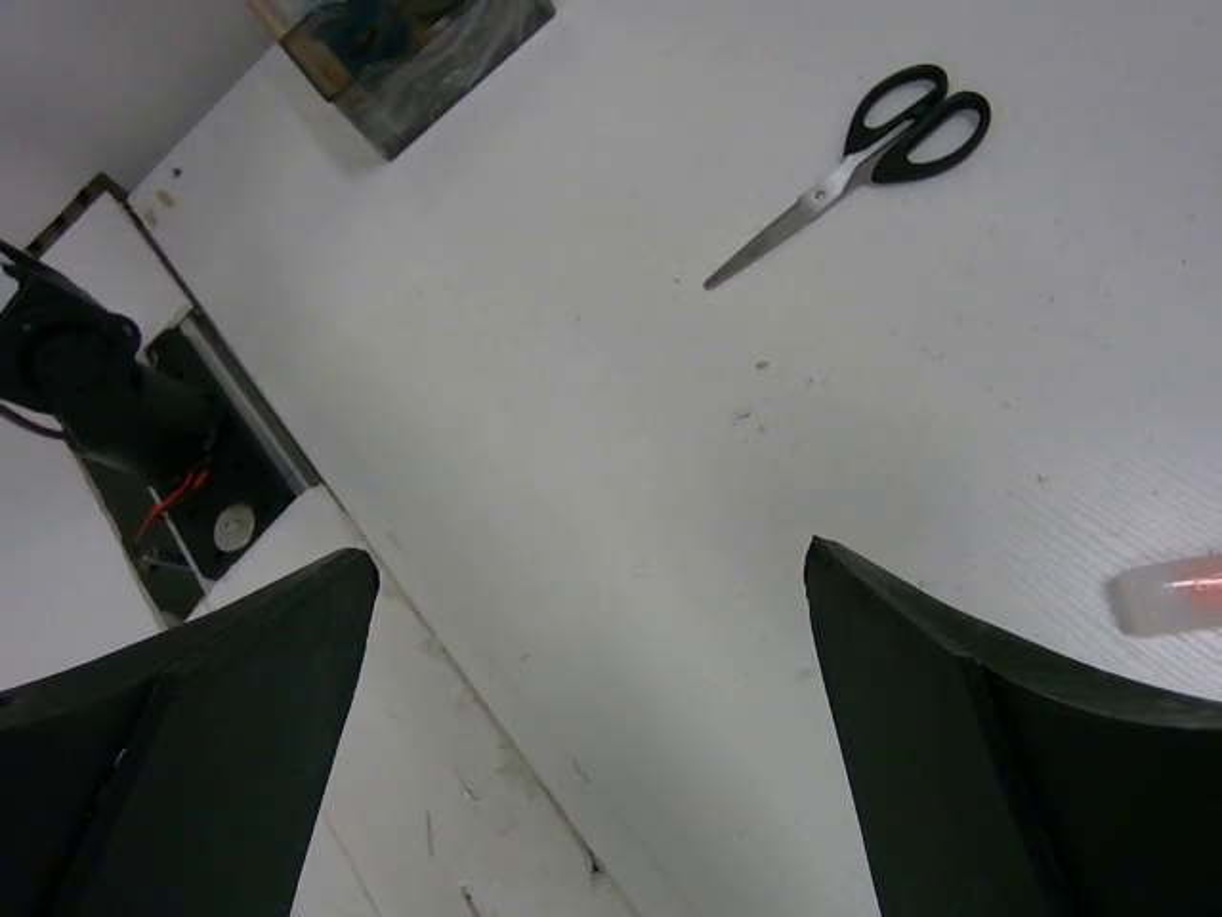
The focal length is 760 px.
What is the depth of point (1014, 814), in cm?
7.2
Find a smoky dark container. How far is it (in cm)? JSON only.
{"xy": [411, 58], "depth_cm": 46.5}
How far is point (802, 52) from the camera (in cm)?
41.8
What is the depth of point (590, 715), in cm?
33.3
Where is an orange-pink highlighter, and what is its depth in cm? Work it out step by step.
Location: (1169, 593)
Opposite edges: (1162, 562), (1171, 632)
Size in the image = √((1171 − 1162)² + (632 − 562)²) = 71 px
Physical size ≈ 2.5 cm
Distance = focal length × physical size ÷ size in the image = 760 × 2.5 ÷ 71 = 26.8 cm
